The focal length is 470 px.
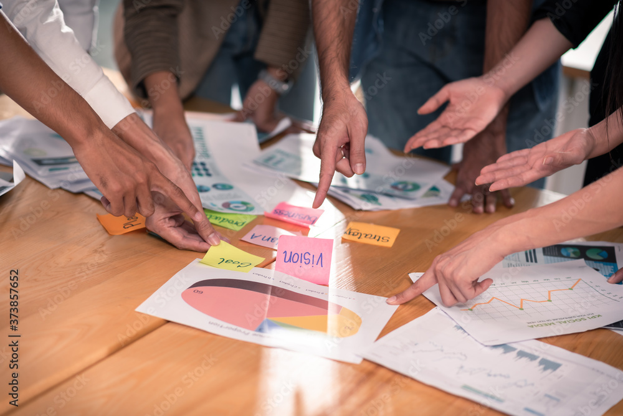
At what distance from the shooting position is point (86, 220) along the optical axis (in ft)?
3.01

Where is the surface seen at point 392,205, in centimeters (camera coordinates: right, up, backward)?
(18, 1, -106)

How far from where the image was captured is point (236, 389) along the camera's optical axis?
0.55 metres

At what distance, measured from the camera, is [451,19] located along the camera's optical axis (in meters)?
1.31

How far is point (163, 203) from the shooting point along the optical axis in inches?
34.3

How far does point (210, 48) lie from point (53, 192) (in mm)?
714

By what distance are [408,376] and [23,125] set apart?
118 centimetres

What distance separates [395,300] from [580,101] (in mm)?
1820

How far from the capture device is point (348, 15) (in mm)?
1146

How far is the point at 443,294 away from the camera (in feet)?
2.30

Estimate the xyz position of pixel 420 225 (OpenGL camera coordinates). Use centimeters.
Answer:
(23, -4, -100)

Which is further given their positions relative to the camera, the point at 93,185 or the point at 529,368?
the point at 93,185

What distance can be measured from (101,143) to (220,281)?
285mm

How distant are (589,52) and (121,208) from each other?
221cm

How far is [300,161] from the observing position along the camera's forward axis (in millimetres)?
1235

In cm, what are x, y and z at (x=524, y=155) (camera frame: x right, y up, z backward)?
(41, 10, -90)

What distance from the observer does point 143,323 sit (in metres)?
0.65

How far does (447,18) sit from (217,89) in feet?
2.67

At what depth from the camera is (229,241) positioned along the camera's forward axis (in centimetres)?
88

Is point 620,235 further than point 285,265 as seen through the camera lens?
Yes

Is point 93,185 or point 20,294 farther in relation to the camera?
point 93,185

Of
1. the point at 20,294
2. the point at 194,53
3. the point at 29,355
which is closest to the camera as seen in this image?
the point at 29,355

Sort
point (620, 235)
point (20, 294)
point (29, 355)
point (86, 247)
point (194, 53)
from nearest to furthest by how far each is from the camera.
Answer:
point (29, 355) < point (20, 294) < point (86, 247) < point (620, 235) < point (194, 53)
